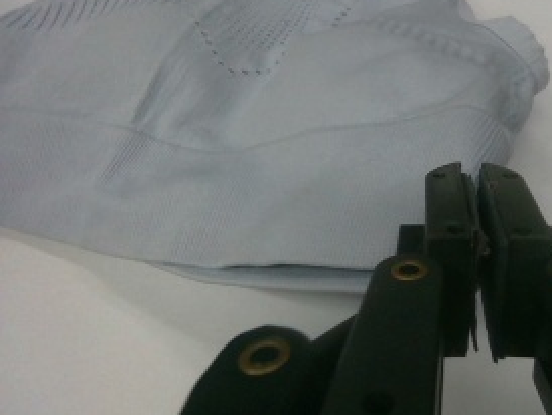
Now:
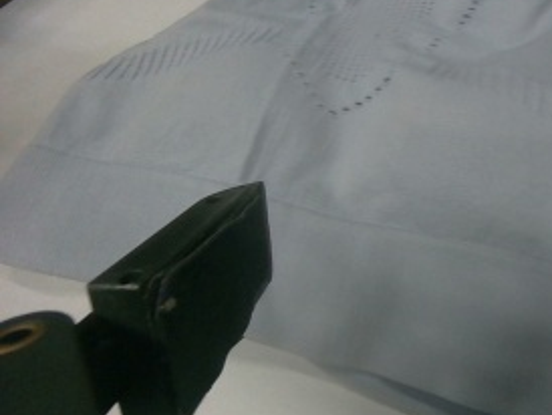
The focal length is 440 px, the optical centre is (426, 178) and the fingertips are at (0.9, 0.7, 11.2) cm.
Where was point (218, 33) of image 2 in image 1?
out of view
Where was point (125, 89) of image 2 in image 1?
[29, 38]
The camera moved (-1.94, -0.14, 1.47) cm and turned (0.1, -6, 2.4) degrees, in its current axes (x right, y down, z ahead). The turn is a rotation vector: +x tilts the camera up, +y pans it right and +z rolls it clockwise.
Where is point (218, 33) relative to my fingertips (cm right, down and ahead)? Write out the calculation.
Same point in image 1: out of view, so can't triangulate
Estimated depth ~ 22.4 cm
Right of the camera ~ -10.7 cm
Down from the camera ~ -7.5 cm
Offset = (right, down, depth) - fingertips = (-10.7, -7.5, 22.4) - (0.9, 0.7, 11.2) = (-11.6, -8.2, 11.2) cm
Would closing now pinch that exact spot? no
